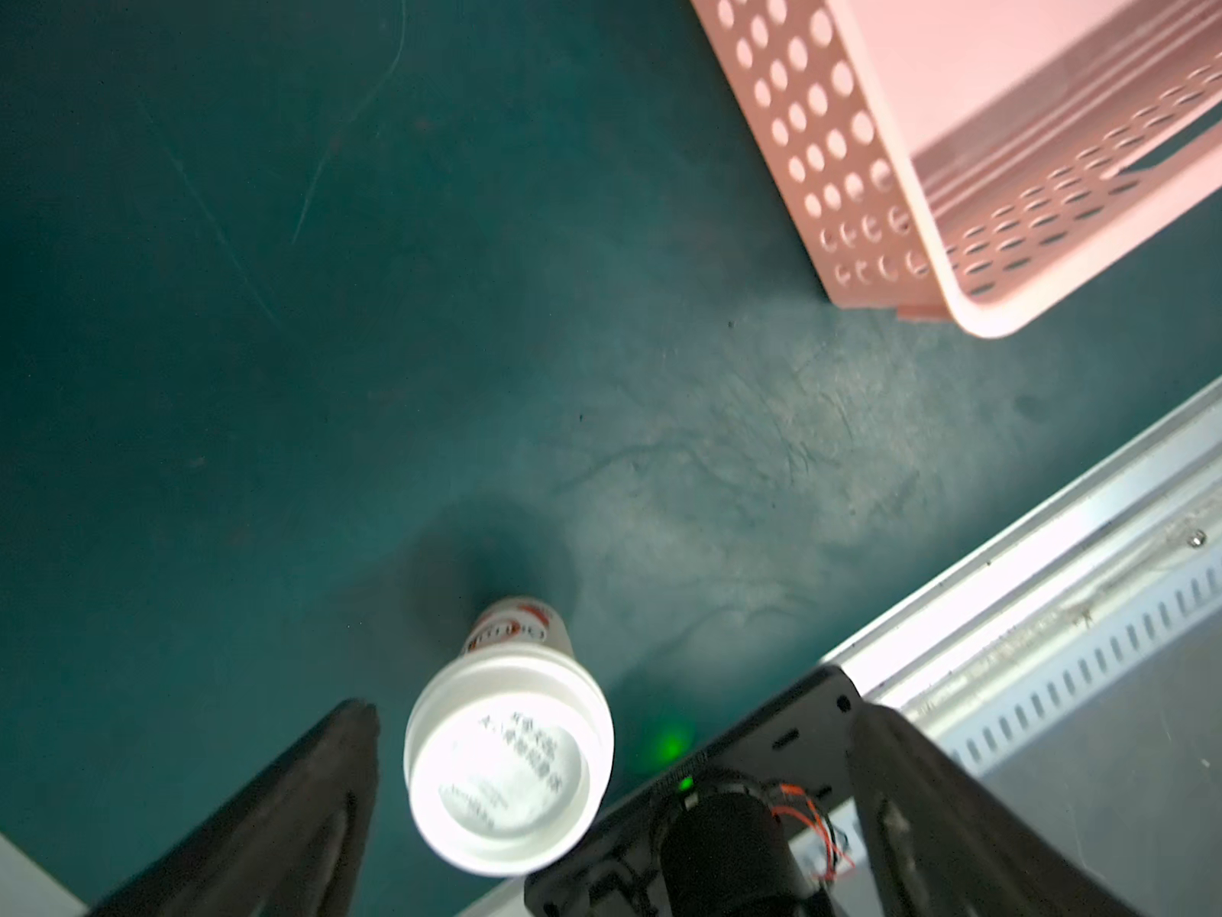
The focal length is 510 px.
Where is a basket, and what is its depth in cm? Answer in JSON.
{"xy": [982, 141], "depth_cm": 22.8}
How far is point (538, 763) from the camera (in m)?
0.168
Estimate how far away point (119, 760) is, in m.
0.224
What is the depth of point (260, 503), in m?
0.214
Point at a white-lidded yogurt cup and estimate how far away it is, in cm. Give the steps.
Pixel: (509, 737)
Endpoints: (431, 681), (596, 809)
Size in pixels = √((596 - 431)² + (809 - 681)²) = 209 px
Actual size ≈ 6.7 cm
Depth = focal length × actual size / size in pixels = 510 × 6.7 / 209 = 16.3 cm
